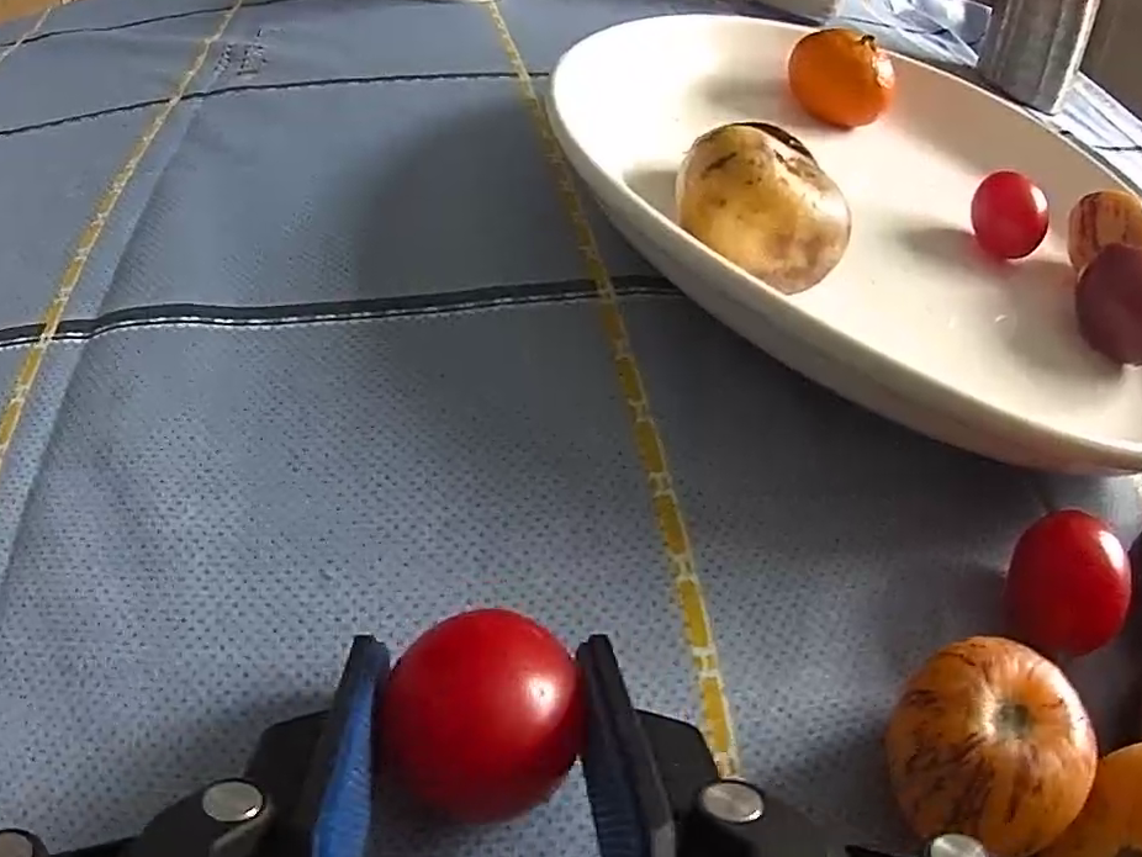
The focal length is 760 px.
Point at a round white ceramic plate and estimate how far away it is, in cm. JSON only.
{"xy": [966, 348], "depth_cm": 18.0}
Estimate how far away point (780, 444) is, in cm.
16.6
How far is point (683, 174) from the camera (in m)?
0.17
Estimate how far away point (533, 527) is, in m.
0.15
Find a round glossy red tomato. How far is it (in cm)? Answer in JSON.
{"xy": [479, 704], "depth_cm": 10.0}
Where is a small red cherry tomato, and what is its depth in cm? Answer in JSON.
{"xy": [1006, 209], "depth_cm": 19.7}
